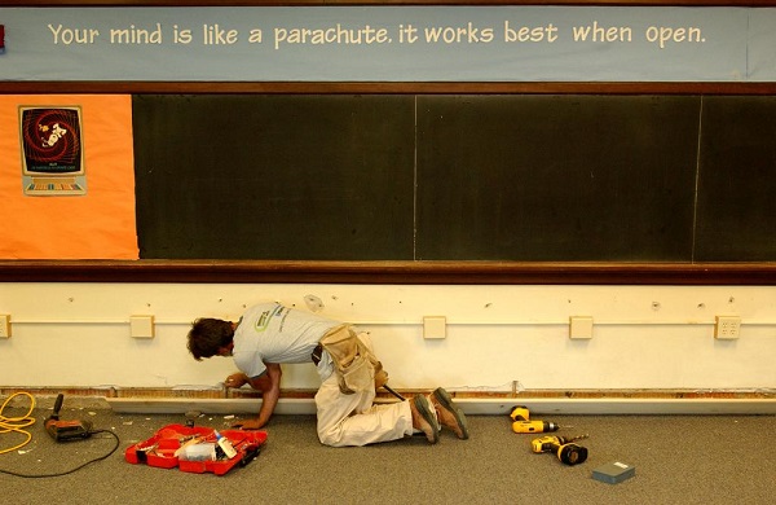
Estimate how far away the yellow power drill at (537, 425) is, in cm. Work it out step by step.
Edges: (511, 425), (558, 425)
Real size ~ 25.2 cm
Size in the image = 558 - 511 = 47 px
Focal length ~ 700 px
Distance = focal length * real size / size in the image = 700 * 25.2 / 47 = 375.3 cm
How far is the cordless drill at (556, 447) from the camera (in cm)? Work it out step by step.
Edges: (531, 450), (588, 450)
Real size ~ 27.3 cm
Size in the image = 588 - 531 = 57 px
Distance = focal length * real size / size in the image = 700 * 27.3 / 57 = 335.3 cm
